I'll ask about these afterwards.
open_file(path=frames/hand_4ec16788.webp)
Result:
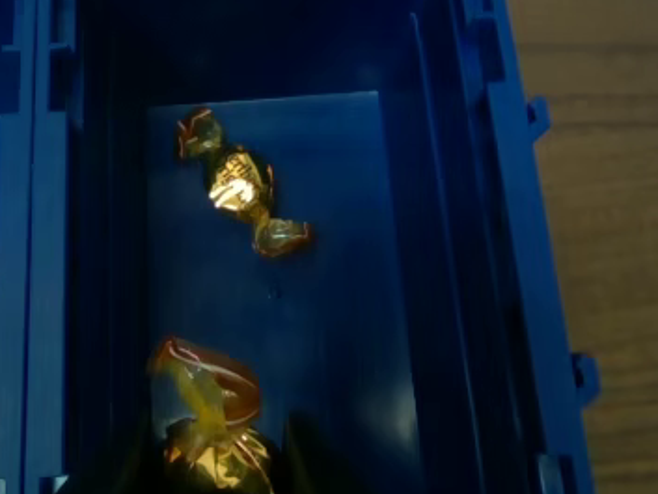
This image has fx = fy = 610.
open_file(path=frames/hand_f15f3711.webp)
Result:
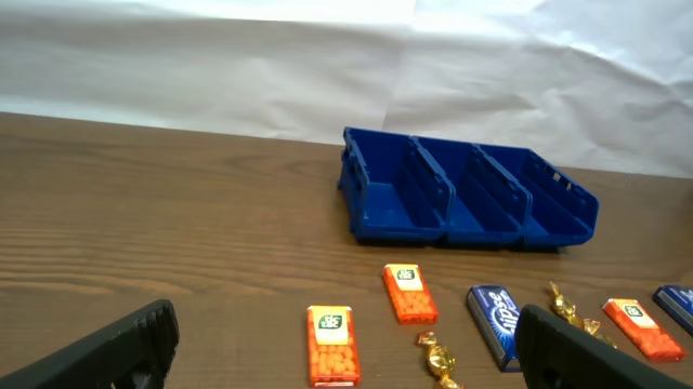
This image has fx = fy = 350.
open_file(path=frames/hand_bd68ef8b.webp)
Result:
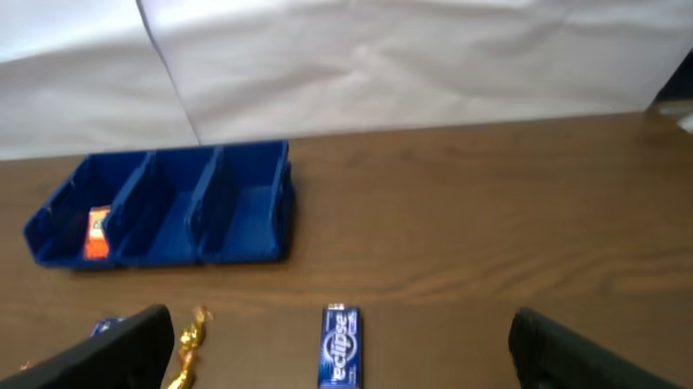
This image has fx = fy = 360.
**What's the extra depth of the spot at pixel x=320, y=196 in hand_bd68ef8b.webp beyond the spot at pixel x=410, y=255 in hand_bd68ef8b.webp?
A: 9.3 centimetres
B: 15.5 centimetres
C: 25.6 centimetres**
A: 9.3 centimetres

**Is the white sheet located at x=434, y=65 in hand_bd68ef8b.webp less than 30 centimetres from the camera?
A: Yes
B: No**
B: No

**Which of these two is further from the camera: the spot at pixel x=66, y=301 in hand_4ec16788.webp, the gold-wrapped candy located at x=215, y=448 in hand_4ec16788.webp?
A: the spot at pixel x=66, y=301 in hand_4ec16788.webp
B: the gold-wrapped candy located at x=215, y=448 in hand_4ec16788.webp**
A: the spot at pixel x=66, y=301 in hand_4ec16788.webp

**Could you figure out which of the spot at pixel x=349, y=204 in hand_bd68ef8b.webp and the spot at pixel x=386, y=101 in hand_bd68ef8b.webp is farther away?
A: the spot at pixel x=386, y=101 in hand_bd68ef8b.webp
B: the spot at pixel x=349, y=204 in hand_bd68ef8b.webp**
A: the spot at pixel x=386, y=101 in hand_bd68ef8b.webp

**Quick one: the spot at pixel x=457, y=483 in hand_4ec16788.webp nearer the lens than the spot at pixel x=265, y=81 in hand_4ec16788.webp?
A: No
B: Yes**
B: Yes

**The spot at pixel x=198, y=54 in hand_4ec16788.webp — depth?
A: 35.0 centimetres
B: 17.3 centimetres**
B: 17.3 centimetres

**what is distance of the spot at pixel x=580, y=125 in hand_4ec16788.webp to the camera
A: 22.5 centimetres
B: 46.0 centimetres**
A: 22.5 centimetres

